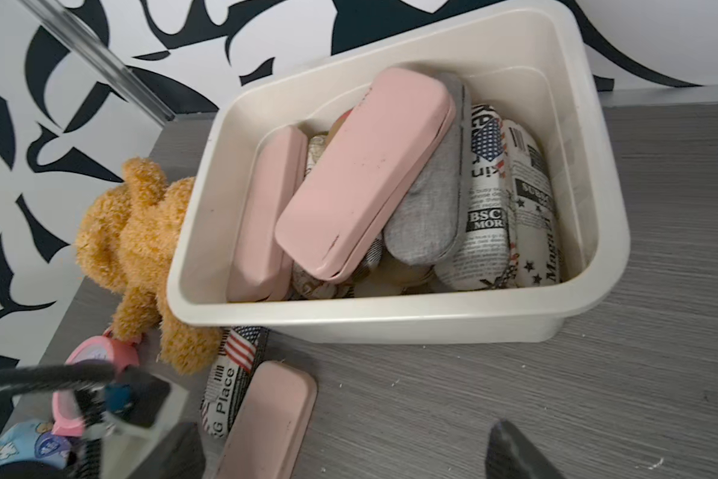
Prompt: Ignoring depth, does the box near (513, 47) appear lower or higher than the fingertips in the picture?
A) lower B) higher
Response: B) higher

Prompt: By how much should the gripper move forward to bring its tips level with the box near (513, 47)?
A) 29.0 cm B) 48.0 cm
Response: A) 29.0 cm

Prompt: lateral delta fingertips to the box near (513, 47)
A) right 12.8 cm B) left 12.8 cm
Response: A) right 12.8 cm

